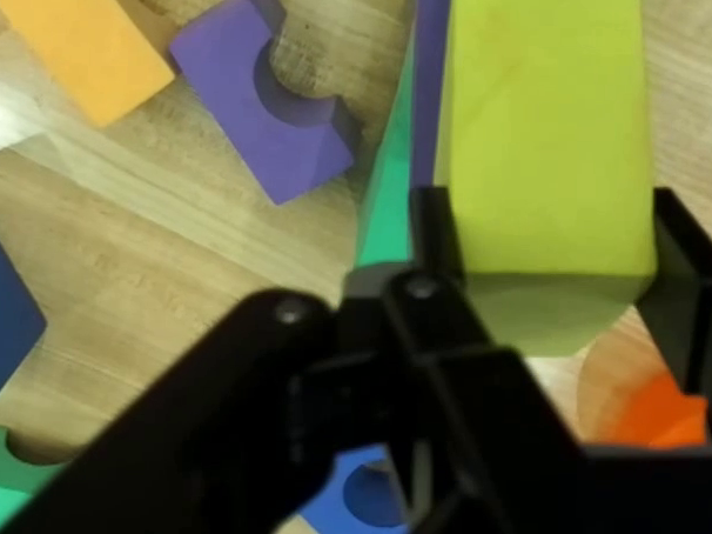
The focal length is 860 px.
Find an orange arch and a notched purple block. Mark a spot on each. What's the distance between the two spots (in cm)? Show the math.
Orange arch: pixel (72, 15), depth ~ 31.2 cm
Notched purple block: pixel (266, 115), depth ~ 32.3 cm
Offset in the image plane ~ 7.7 cm
Depth offset = 32.3 - 31.2 = 1.1 cm
Straight-line distance = sqrt(offset in the image plane**2 + depth offset**2) = sqrt(7.7**2 + 1.1**2) = 7.8 cm
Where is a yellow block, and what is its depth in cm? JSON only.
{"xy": [548, 92], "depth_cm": 16.3}
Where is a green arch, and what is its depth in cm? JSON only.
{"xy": [389, 186], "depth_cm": 29.0}
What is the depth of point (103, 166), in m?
0.374
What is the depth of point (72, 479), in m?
0.087
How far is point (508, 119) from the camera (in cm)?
16.1
